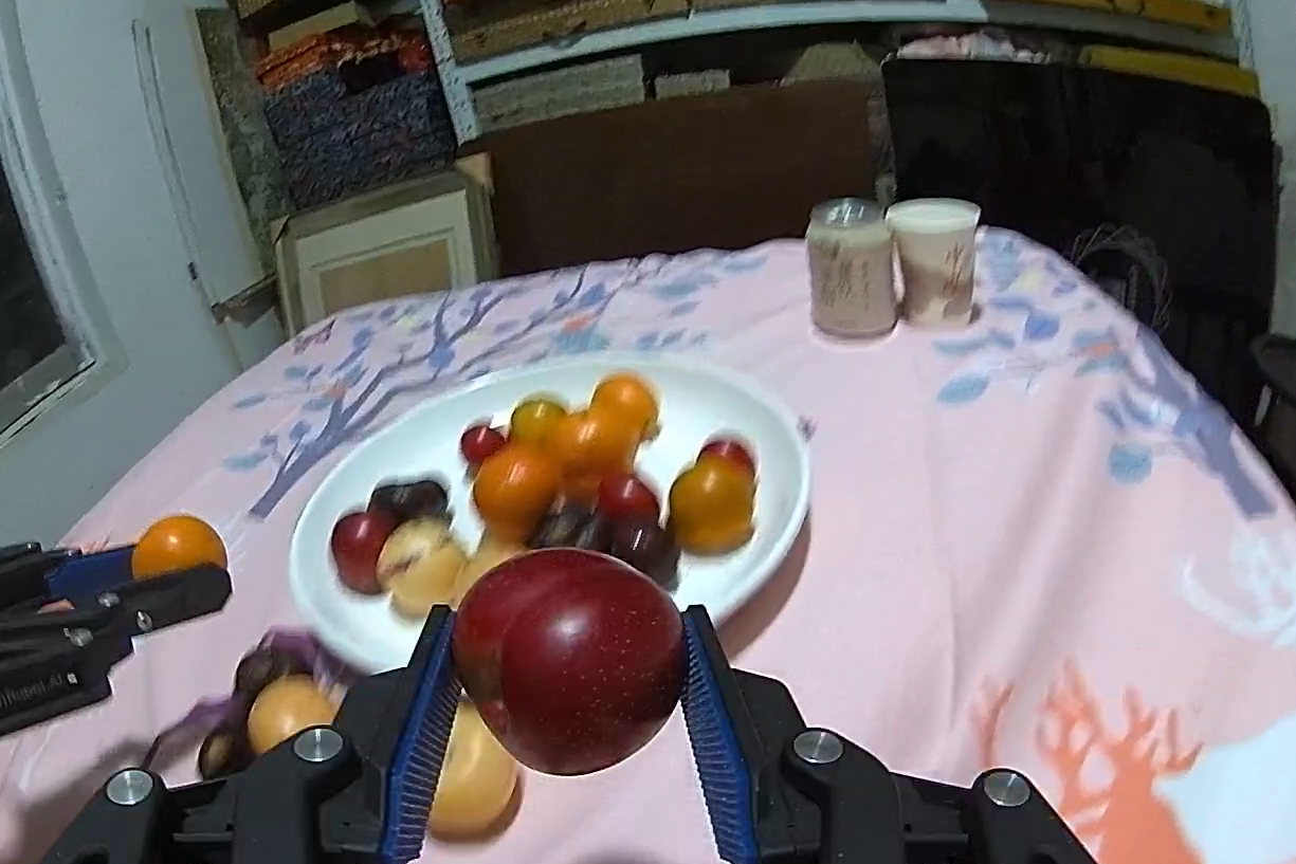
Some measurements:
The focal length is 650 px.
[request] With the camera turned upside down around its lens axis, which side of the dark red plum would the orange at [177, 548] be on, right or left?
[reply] Right
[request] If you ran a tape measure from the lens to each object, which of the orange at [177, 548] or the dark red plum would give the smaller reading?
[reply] The dark red plum
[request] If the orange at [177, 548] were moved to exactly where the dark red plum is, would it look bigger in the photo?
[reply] Yes
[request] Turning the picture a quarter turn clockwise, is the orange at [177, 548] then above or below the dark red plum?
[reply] Above
